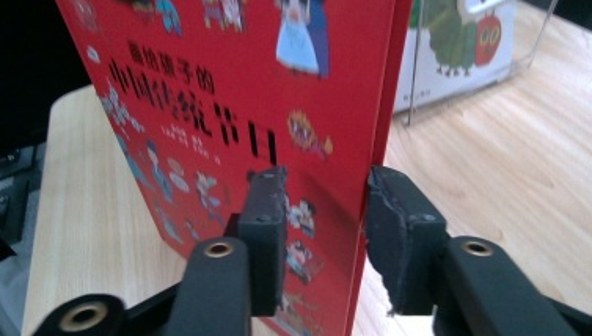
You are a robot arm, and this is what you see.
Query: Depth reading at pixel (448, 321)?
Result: 2.7 inches
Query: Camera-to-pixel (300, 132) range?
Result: 4.0 inches
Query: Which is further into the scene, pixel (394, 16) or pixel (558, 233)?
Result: Pixel (558, 233)
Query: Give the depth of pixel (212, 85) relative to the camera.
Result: 4.9 inches
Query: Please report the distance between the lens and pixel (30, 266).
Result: 11.6 inches
